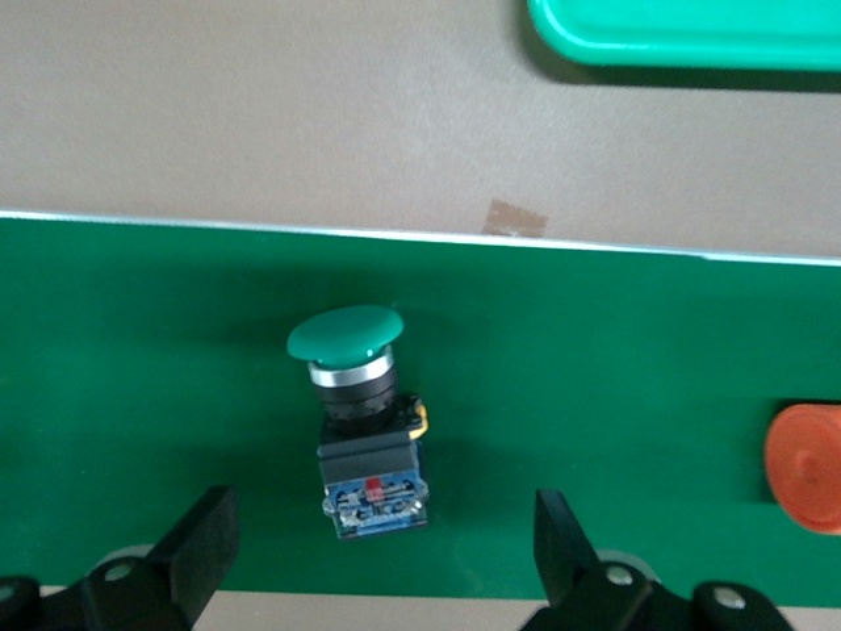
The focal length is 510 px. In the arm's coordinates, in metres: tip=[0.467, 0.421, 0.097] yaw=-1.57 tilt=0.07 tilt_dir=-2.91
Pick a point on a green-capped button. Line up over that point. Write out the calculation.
Green-capped button: at (339, 338)
Spot straight below the gripper: (391, 483)
Offset right in the image ≈ -0.017 m
Offset up in the image ≈ 0.050 m
Image right, in the arm's axes = (cos(yaw), sin(yaw)) = (cos(-1.57), sin(-1.57)) = (0.001, -1.000)
Image up, in the arm's axes = (-sin(yaw), cos(yaw)) = (1.000, 0.001)
Move = offset right · image right + offset up · image up = -0.017 · (0.001, -1.000) + 0.050 · (1.000, 0.001) = (0.050, 0.017) m
Target = tip + move = (0.467, 0.421) + (0.050, 0.017) = (0.517, 0.438) m
Length of the move = √(0.050² + 0.017²) = 0.053 m
Lined up already (within 0.02 m)? 0.053 ≥ 0.02, so no
